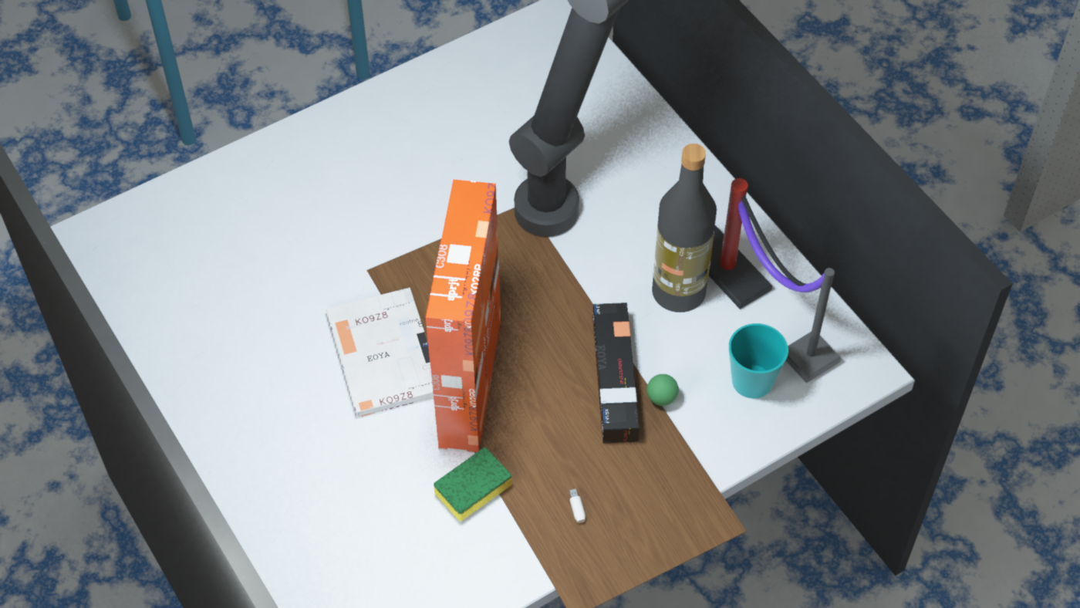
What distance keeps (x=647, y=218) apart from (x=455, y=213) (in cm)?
46.2

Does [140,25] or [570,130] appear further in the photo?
[140,25]

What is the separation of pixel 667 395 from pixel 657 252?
19.5cm

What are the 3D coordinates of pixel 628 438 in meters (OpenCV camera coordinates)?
(0.116, 0.177, 2.327)

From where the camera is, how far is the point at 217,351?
2.419m

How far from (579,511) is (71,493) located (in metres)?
1.194

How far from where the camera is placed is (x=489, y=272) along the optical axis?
2224 millimetres

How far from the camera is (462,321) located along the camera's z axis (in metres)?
2.075

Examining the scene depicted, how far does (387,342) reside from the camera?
240.6 centimetres

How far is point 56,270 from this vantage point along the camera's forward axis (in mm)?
2100

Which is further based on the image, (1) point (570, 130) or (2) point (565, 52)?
(1) point (570, 130)

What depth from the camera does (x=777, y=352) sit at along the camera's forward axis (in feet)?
7.726

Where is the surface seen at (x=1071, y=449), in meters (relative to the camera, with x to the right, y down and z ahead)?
(0.939, 0.257, 3.131)

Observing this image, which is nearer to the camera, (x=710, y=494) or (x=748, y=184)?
(x=710, y=494)

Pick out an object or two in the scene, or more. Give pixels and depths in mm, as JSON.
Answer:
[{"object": "book", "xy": [383, 352], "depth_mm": 2397}, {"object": "ball", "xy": [663, 390], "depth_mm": 2335}]

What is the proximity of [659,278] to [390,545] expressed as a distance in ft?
1.699

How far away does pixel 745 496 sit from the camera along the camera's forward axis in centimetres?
307.8

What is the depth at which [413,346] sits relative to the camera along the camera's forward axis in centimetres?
240.2
